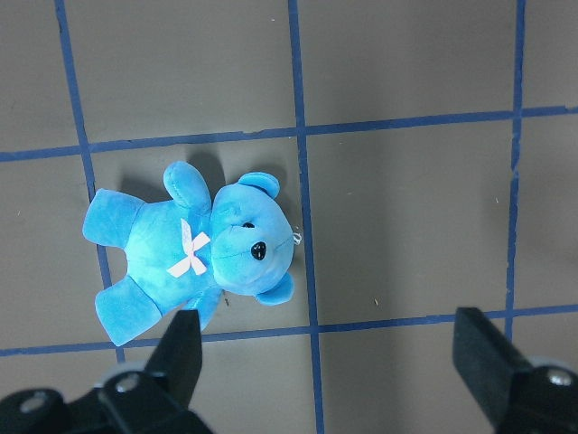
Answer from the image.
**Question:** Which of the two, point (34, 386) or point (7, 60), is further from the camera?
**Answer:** Point (34, 386)

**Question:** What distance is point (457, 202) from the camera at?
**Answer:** 19.0 inches

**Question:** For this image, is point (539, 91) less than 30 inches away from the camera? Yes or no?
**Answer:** Yes

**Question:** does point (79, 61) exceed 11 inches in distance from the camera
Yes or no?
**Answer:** Yes

